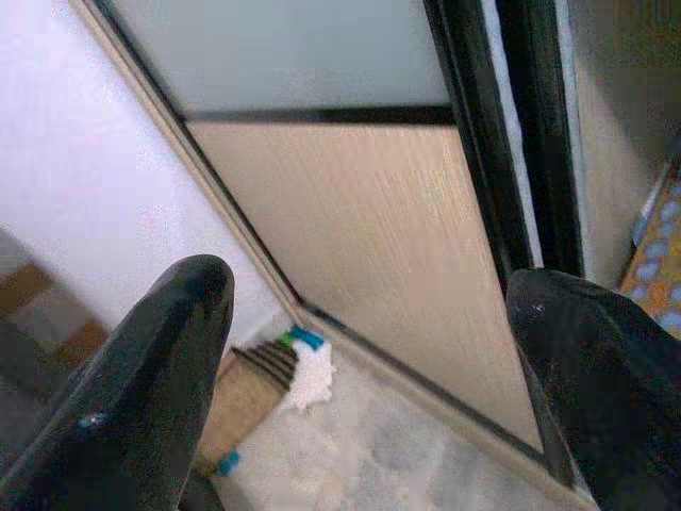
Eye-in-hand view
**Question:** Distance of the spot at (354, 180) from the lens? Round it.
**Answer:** ~52 centimeters

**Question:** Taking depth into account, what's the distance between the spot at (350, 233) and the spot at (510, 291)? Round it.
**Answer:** ~53 centimeters

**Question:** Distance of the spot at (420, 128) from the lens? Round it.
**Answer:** ~38 centimeters

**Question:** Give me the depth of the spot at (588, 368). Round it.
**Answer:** ~7 centimeters

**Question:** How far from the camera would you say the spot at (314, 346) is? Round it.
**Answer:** ~115 centimeters

